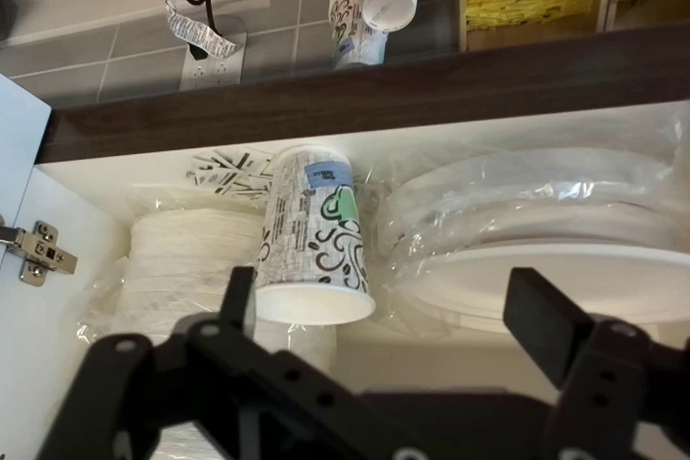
object width the cup ... 7 cm.
the cup actual length ... 13 cm.
